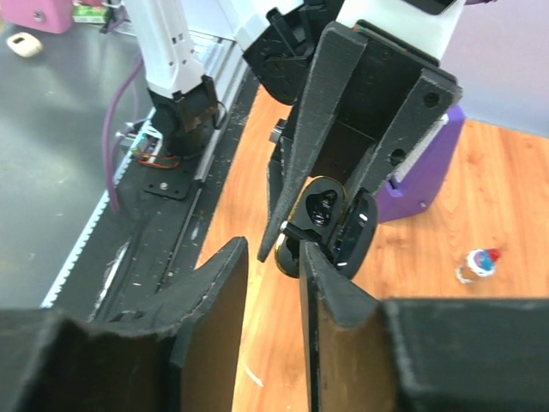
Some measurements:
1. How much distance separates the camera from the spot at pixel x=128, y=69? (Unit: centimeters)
Around 70.6 centimeters.
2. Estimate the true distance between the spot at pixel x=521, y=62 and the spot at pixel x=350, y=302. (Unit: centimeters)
~80.6 centimeters
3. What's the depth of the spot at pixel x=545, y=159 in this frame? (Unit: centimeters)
The spot at pixel x=545, y=159 sits about 70.4 centimeters away.
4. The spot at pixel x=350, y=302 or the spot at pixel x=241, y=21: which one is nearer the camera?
Pretty sure it's the spot at pixel x=350, y=302.
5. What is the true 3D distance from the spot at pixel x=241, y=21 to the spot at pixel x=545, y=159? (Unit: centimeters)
I get 69.7 centimeters.
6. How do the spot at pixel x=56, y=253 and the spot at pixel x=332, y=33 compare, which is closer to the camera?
The spot at pixel x=332, y=33 is the nearer one.
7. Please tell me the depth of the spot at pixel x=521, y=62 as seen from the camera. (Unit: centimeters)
Close to 67.9 centimeters.
